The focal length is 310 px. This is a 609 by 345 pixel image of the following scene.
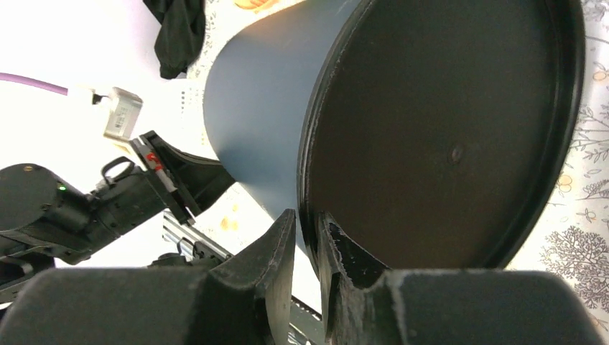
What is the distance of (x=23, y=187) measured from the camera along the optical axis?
0.240 metres

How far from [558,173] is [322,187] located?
0.223m

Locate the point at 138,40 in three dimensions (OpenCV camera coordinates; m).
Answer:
(-0.419, -0.337, 0.764)

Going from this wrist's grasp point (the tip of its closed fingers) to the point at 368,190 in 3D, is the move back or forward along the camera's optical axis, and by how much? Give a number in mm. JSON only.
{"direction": "forward", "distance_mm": 31}

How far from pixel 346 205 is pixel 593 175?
0.264 meters

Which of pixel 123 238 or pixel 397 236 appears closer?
pixel 397 236

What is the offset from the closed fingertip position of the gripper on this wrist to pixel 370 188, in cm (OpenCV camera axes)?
(3.7, -1.1, 3.1)

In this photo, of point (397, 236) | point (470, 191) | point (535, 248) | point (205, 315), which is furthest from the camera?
point (535, 248)

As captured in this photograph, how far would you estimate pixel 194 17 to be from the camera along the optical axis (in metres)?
0.739

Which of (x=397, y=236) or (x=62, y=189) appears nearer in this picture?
(x=397, y=236)

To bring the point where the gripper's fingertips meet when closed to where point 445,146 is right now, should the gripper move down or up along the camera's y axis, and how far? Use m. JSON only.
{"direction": "up", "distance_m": 0.038}

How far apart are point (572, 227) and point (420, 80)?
0.784ft

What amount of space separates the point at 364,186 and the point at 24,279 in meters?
0.321

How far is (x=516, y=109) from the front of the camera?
23.9cm

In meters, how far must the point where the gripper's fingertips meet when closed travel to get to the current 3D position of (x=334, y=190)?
0.023

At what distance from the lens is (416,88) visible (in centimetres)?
18.1

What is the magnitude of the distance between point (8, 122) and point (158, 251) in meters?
0.472

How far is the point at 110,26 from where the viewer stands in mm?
716

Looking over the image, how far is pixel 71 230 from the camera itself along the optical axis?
27.6 cm

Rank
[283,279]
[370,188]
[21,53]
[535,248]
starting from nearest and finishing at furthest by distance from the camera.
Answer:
[283,279]
[370,188]
[535,248]
[21,53]

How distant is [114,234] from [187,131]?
1.708 feet

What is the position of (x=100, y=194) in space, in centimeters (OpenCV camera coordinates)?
(-20.6, 1.8, 30.6)

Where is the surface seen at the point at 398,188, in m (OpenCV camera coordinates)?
(0.057, 0.008, 0.194)

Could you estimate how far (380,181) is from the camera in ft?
0.606

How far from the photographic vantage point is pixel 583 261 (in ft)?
0.935

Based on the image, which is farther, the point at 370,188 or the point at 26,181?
the point at 26,181

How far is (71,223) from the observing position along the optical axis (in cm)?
27.0
